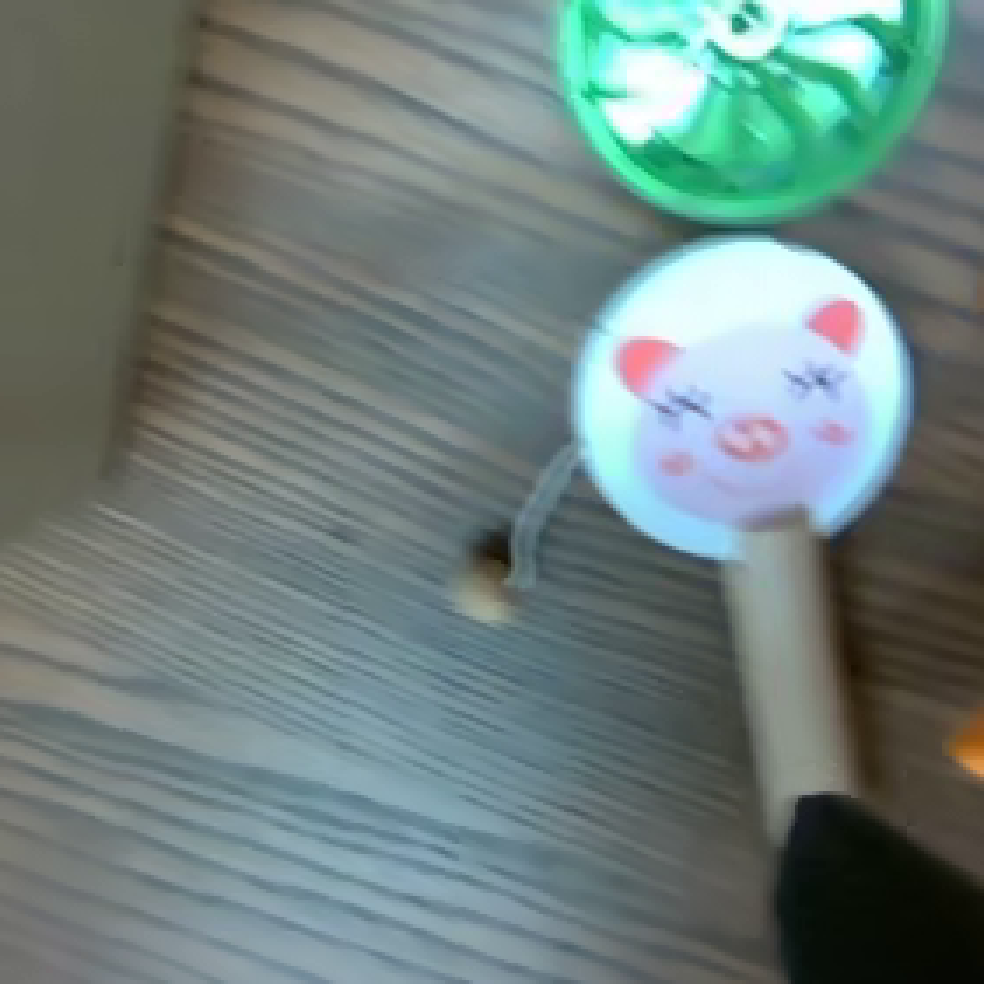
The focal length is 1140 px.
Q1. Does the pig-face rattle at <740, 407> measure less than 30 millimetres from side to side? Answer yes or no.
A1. No

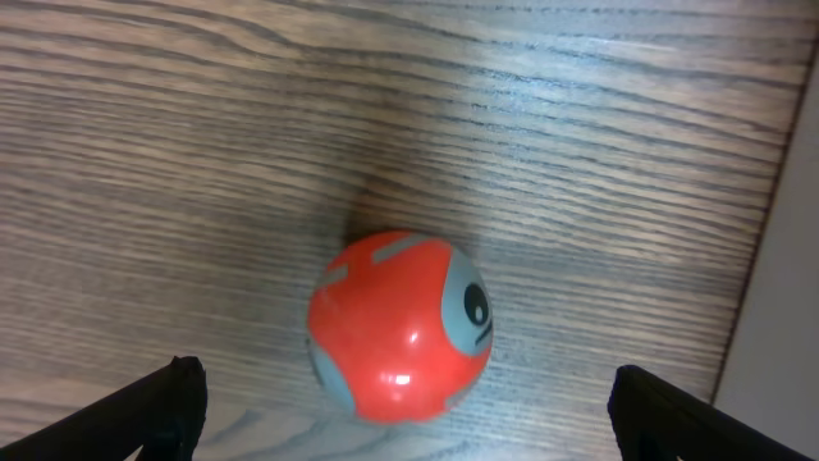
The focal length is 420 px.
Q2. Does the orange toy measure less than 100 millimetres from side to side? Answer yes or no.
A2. Yes

